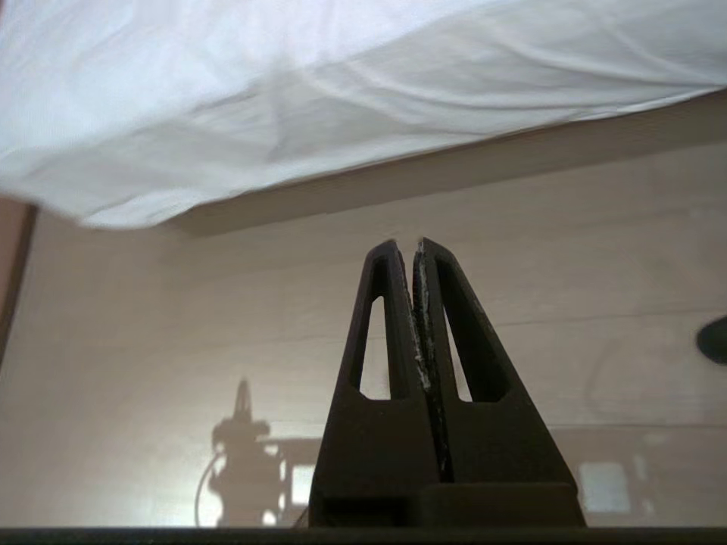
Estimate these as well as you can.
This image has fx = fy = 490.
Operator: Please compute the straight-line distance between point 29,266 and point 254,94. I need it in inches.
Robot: 61.2 inches
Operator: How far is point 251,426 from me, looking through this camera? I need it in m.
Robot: 1.223 meters
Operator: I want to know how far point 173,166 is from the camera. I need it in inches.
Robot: 37.5 inches
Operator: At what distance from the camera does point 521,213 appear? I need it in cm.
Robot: 104.4 centimeters
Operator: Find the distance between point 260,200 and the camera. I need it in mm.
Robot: 1378 millimeters
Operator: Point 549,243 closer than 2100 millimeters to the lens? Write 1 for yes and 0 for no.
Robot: 1
